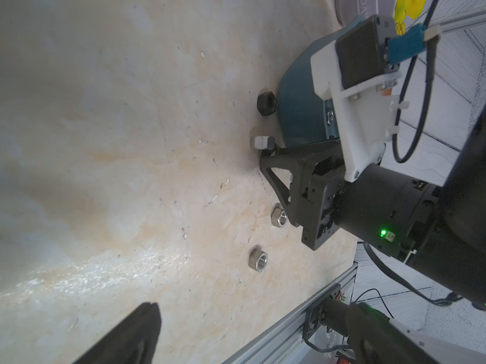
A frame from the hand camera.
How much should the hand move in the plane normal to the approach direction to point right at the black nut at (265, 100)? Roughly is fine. 1 in right; 3 in up.
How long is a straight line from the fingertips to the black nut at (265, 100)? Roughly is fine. 7 in.
